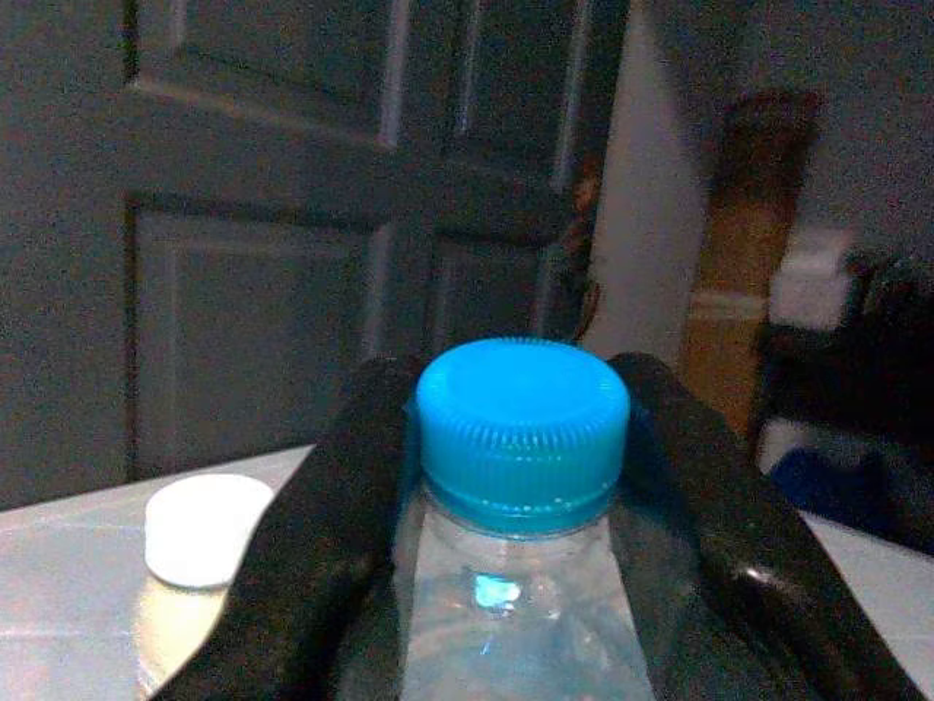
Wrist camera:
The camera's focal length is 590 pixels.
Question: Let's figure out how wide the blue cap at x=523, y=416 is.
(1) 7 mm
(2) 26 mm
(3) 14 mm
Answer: 2

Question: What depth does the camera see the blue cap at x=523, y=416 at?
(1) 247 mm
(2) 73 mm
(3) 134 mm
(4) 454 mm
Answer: 2

